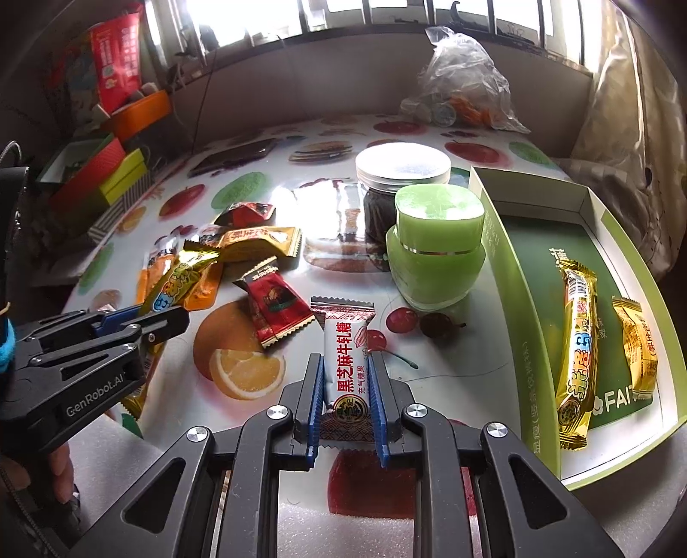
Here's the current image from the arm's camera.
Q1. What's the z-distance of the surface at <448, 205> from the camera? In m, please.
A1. 0.121 m

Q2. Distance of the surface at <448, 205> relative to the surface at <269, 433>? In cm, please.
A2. 12.5 cm

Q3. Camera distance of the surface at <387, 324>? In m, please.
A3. 0.157 m

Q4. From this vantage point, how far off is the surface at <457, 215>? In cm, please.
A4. 11.4 cm

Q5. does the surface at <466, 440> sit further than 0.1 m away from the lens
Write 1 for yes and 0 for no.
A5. 0

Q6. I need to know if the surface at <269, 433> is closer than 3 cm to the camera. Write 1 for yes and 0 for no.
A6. 0

